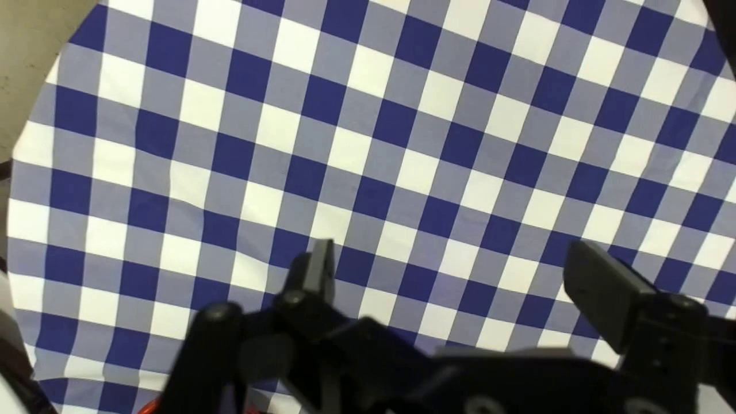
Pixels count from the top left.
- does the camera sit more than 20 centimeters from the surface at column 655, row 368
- no
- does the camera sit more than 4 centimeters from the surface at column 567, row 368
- yes
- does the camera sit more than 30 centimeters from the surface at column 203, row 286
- yes
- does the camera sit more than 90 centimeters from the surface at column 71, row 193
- no
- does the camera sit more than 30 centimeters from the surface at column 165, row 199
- yes
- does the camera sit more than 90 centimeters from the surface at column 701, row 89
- no
